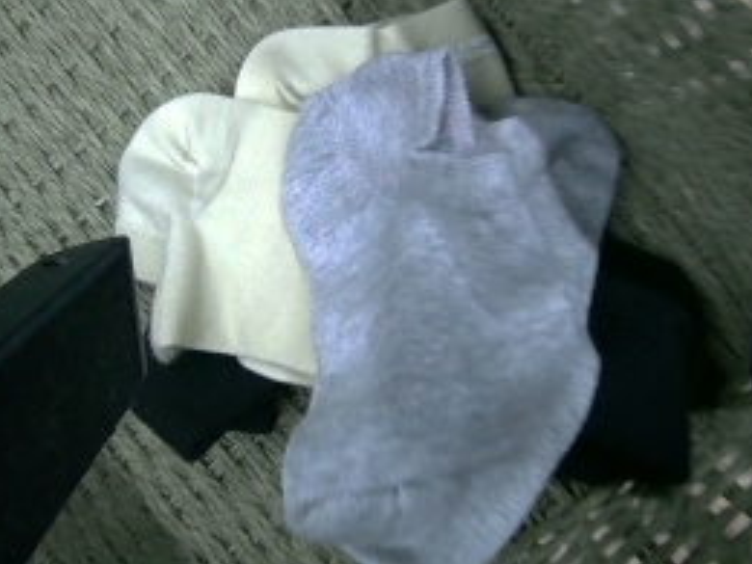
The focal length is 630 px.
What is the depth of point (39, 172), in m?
0.229
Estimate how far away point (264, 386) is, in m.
0.195
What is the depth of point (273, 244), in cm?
19.3
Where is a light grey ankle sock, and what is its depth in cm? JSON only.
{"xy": [446, 255], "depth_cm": 16.9}
